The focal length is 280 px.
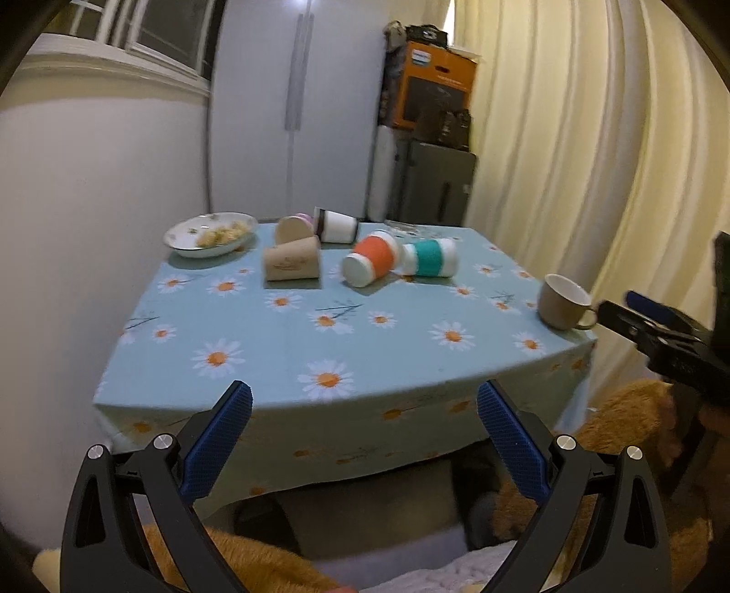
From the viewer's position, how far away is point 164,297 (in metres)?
0.367

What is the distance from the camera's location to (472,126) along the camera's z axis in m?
1.261

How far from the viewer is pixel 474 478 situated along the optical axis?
541 millimetres

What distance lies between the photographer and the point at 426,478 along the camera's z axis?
0.583 meters

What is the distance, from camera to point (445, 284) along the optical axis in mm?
499

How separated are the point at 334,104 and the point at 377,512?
74.00 inches

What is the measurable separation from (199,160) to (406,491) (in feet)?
5.805

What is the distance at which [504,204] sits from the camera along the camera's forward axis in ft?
4.011

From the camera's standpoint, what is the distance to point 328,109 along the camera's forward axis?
137.8cm

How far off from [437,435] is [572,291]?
36.5 centimetres

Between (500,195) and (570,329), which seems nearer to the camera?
(570,329)

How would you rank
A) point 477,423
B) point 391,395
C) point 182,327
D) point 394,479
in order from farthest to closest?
point 394,479 → point 477,423 → point 182,327 → point 391,395

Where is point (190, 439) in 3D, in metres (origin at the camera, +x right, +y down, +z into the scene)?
(-0.054, 0.041, 0.067)

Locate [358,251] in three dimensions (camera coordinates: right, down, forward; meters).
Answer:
(-0.013, -0.084, 0.437)

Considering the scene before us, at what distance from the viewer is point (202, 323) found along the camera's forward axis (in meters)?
0.337

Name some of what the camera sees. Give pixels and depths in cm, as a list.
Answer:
- daisy tablecloth [320, 347]: 33.6 cm
- beige mug [566, 302]: 38.1 cm

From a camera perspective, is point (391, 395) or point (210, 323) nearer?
point (391, 395)

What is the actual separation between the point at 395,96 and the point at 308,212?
92.7 centimetres
